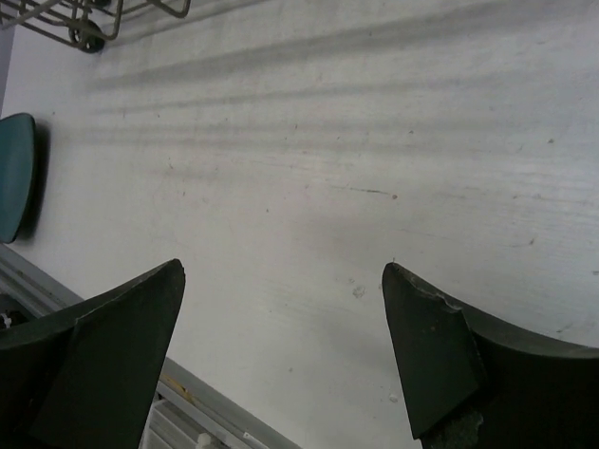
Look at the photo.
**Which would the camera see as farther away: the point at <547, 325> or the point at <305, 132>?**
the point at <305, 132>

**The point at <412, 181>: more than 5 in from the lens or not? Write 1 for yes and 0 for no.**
1

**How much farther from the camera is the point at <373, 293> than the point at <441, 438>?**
about 4.3 in

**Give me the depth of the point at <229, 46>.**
about 11.5 in

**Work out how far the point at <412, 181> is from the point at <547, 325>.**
about 3.5 in

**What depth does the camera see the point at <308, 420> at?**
about 8.6 in

